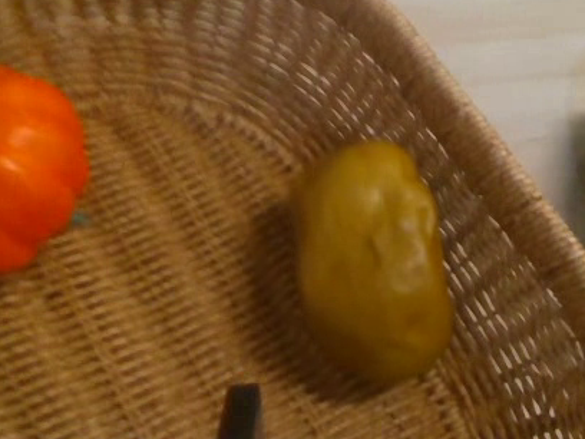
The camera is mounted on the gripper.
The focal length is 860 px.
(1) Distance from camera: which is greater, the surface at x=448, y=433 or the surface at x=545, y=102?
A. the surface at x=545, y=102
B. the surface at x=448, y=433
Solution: A. the surface at x=545, y=102
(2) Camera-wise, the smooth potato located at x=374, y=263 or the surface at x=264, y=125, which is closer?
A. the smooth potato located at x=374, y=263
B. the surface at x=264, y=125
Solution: A. the smooth potato located at x=374, y=263
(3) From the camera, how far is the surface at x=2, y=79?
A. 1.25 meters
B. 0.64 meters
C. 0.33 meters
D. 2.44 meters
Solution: C. 0.33 meters
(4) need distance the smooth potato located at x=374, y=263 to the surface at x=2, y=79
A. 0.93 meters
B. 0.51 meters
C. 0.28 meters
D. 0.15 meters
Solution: D. 0.15 meters
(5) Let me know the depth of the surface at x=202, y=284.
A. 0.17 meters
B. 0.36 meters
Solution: B. 0.36 meters
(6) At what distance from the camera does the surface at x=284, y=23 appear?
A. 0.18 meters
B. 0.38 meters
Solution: B. 0.38 meters
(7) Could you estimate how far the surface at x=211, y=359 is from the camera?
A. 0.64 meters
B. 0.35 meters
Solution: B. 0.35 meters
